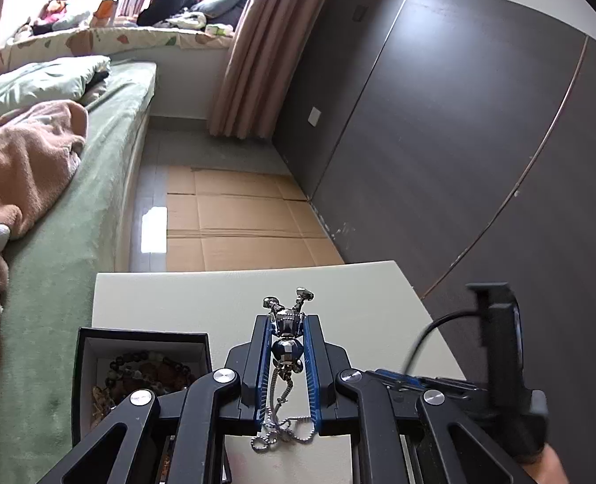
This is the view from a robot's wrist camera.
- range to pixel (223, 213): 1.079 m.
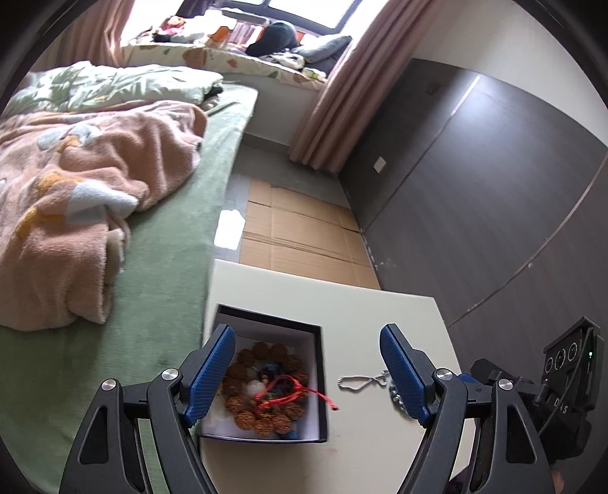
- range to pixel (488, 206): 0.635 m.
